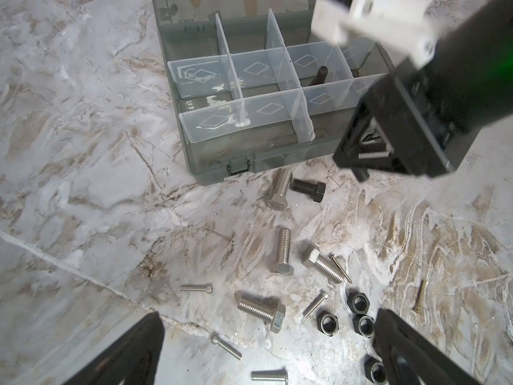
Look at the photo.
> Looking down from my wrist, is the silver bolt located at x=322, y=297 off to my left? Return a boolean.
false
> Looking down from my wrist, is the silver screw located at x=215, y=340 off to my left? Return a boolean.
true
> Looking down from my wrist, is the black bolt located at x=301, y=186 off to my left? Return a boolean.
false
> Would moving the gripper 10 inches in its pointing direction leave it still before the black bolt located at x=301, y=186? Return a boolean.
false
> In the picture from the camera on the wrist, what's the up/down difference between the silver screw located at x=215, y=340 and the gripper's direction line? Answer in a sentence.
On the wrist cam picture, the silver screw located at x=215, y=340 is away from where the fingers aim, vertically, by 5.2 inches down.
